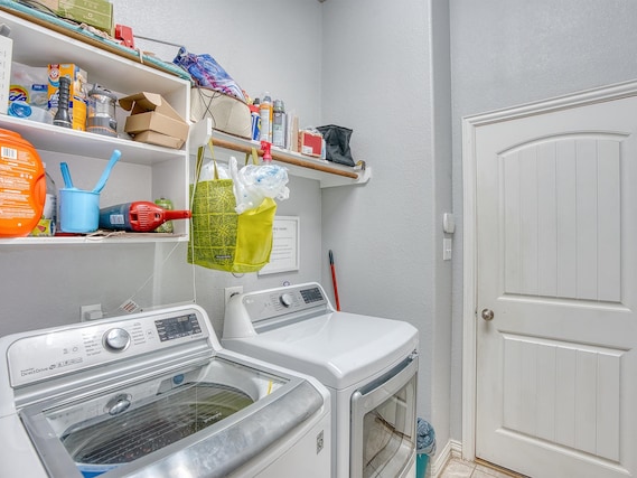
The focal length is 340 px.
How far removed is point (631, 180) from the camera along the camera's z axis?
181cm

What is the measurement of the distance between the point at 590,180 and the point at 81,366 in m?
2.47

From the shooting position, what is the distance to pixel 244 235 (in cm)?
124

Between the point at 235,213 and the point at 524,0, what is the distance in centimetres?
221

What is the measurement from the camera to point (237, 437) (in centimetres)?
79

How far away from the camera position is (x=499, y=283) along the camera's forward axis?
85.9 inches

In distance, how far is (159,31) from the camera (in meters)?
1.57

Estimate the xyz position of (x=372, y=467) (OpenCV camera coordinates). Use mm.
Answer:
(207, 881, 1324)

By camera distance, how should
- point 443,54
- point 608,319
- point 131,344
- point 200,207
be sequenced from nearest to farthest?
1. point 131,344
2. point 200,207
3. point 608,319
4. point 443,54

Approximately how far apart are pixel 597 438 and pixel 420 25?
2.56 m

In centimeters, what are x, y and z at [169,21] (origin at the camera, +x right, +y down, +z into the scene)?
(-70, -102, 160)

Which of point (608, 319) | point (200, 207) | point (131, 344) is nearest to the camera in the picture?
point (131, 344)

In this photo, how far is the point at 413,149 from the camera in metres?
2.12

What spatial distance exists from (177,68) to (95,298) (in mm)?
948

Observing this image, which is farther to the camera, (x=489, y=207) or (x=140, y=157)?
(x=489, y=207)

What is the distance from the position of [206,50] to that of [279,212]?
961 mm

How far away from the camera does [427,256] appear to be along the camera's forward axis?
2.06 metres

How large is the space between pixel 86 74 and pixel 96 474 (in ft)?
3.85

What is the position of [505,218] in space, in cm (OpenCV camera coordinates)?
(117, -13, 215)

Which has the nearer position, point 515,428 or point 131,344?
point 131,344

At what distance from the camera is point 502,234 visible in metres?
2.17

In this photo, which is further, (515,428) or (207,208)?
(515,428)

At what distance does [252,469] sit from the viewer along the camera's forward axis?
0.79 m
